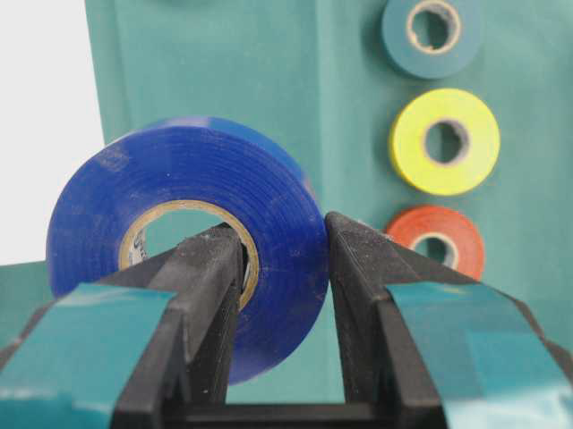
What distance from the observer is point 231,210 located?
0.480ft

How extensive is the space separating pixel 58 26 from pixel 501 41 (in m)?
0.320

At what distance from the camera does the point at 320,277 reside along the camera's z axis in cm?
15.4

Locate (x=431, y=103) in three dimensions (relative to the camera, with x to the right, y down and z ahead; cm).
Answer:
(10.8, -7.5, 40.0)

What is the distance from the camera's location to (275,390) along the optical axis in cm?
43.2

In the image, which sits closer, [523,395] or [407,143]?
[523,395]

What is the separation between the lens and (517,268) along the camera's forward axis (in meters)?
0.431

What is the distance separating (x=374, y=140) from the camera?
16.49 inches

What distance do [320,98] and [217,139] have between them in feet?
0.942

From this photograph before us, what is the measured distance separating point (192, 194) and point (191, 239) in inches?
0.50

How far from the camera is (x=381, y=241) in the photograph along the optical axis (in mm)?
135

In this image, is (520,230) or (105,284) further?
(520,230)

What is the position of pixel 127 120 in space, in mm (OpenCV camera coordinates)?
(-108, -65, 411)

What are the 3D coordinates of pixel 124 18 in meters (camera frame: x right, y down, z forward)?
(-0.110, -0.137, 0.406)

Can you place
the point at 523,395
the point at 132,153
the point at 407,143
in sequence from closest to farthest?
the point at 523,395 < the point at 132,153 < the point at 407,143

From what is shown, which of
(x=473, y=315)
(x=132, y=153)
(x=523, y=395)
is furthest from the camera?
(x=132, y=153)

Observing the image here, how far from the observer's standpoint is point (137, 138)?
13.8 centimetres

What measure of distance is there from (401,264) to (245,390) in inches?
13.55

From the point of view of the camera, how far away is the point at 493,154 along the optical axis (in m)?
0.405

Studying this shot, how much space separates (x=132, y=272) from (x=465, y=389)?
0.068 metres

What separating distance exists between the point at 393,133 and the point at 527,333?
0.333m

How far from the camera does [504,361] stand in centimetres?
7.6
